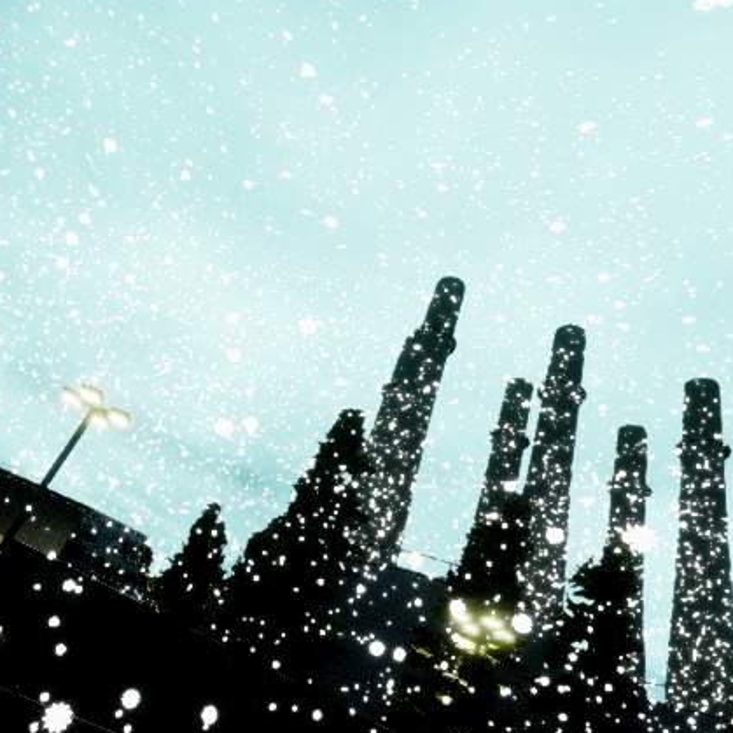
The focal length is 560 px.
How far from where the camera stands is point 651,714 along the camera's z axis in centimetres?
3560

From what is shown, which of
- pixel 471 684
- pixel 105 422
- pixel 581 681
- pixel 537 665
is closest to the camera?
pixel 105 422

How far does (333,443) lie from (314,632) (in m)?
9.51

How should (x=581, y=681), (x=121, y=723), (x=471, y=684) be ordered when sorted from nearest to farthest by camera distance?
1. (x=121, y=723)
2. (x=471, y=684)
3. (x=581, y=681)

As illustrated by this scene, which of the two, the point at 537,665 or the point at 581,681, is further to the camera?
the point at 537,665

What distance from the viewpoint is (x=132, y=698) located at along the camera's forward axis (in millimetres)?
5400

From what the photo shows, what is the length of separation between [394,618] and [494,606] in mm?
6677

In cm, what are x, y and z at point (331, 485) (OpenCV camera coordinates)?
(-205, 653, 2989)

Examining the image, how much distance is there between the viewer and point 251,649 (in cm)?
2410

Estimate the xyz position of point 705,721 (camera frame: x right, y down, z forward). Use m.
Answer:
(19.41, 20.81, 34.23)

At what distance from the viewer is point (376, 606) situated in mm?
29964

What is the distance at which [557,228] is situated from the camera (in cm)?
474

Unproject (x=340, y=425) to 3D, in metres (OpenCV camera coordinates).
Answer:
(-1.60, 3.32, 30.22)

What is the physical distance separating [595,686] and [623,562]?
5.87 metres

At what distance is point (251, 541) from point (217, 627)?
4.64m

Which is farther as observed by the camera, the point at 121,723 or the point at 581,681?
the point at 581,681

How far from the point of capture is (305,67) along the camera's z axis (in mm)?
5208

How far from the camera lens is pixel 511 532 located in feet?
86.9

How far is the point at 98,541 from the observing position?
23.4 meters

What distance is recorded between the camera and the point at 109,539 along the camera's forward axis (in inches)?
981

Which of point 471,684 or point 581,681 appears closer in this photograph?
point 471,684

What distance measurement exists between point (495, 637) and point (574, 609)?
230 inches

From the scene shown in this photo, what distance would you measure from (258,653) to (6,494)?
12937 mm
